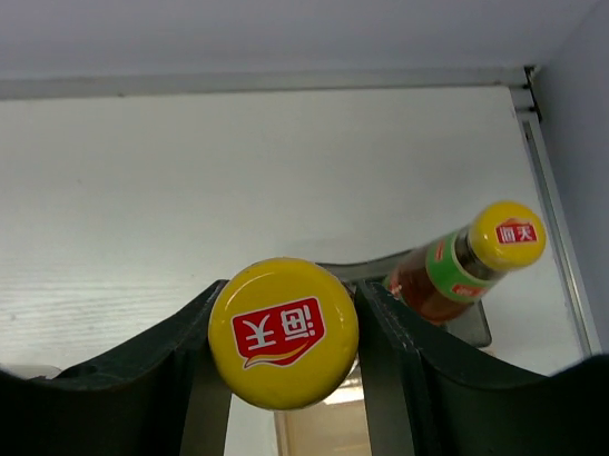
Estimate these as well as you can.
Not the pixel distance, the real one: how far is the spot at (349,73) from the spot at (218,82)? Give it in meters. 0.139
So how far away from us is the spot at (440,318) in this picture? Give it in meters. 0.286
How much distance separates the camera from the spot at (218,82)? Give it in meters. 0.456
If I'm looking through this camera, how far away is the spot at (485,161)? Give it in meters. 0.436
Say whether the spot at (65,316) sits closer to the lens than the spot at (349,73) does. Yes
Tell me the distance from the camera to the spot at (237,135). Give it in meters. 0.428
